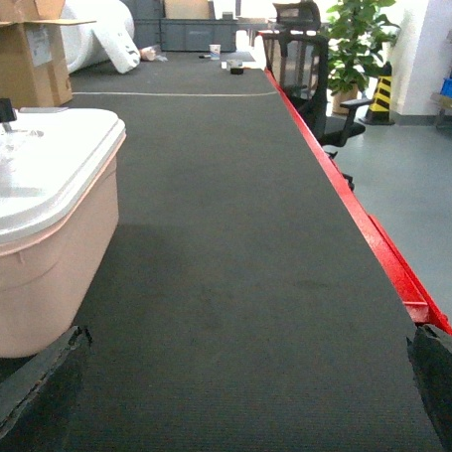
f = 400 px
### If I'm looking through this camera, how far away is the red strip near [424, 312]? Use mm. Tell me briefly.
It's 457 mm away.

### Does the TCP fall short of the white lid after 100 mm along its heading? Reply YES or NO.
YES

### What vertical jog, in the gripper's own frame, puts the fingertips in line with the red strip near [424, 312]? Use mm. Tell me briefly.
Go 223 mm down.

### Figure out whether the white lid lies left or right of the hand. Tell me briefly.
Left!

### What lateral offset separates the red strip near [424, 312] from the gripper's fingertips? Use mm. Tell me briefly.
For the red strip near [424, 312]: 232 mm to the right.

